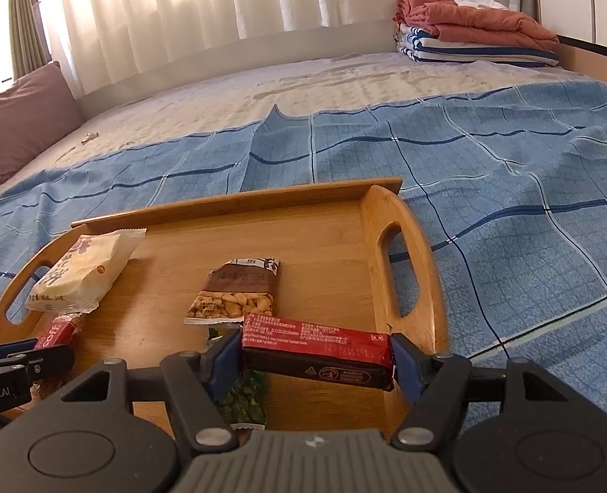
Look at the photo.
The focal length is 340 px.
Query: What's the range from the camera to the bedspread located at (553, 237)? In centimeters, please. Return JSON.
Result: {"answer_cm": 23.0}
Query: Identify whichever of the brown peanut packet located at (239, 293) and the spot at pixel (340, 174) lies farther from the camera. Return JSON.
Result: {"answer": "spot at pixel (340, 174)"}
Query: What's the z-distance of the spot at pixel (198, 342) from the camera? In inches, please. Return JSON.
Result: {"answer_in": 8.3}
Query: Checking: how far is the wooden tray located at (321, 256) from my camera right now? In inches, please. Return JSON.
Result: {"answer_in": 10.3}
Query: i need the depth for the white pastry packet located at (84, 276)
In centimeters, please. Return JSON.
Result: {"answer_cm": 23.7}
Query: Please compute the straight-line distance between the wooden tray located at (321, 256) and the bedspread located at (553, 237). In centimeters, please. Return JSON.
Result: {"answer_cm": 19.3}
